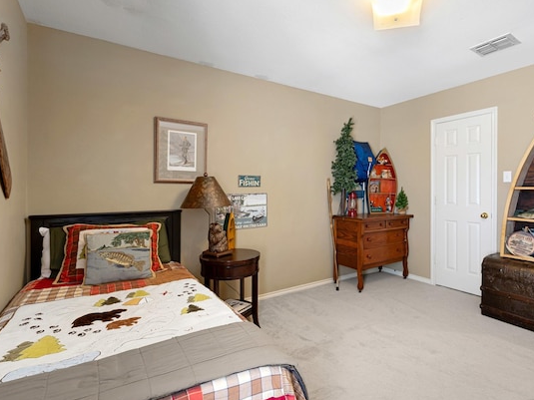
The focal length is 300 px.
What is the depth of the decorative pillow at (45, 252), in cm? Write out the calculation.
Opposite edges: (44, 227), (45, 277)
Real size ≈ 36.7 cm
Size in the image = √((45 − 44)² + (277 − 227)²) = 50 px
Depth = focal length × real size / size in the image = 300 × 36.7 / 50 = 220.2 cm
